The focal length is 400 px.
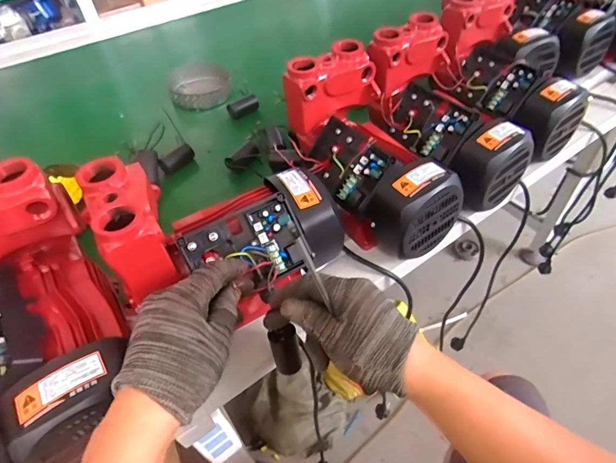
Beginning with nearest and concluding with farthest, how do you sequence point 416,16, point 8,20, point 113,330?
point 113,330 → point 416,16 → point 8,20

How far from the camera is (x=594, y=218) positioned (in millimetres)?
1385

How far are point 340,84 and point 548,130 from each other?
328 mm

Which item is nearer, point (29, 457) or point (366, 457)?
point (29, 457)

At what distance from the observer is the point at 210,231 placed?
428 mm

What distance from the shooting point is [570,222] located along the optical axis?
0.951m

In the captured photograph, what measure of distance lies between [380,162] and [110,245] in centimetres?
30.4

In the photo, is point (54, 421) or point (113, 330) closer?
point (54, 421)

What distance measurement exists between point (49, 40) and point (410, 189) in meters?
1.205

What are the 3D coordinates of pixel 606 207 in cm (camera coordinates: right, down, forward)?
(103.6, -8.4, 133.9)

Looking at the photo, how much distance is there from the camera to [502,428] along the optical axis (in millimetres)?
301

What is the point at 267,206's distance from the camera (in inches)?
17.16

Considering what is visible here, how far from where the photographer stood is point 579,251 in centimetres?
140.2

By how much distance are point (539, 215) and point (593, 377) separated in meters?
0.527

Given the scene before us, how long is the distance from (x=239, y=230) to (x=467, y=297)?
1.069m

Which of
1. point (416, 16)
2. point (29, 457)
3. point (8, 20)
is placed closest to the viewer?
point (29, 457)

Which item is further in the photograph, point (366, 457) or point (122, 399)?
point (366, 457)

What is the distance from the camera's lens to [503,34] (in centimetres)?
67.5

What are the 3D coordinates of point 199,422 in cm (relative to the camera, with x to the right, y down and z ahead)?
(-12.7, 22.3, 47.3)

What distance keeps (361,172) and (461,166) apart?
6.31 inches

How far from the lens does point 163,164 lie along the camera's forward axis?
0.676 meters

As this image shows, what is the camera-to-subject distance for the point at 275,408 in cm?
105.9

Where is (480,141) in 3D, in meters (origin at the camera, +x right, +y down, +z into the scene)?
(0.229, -0.118, 0.518)
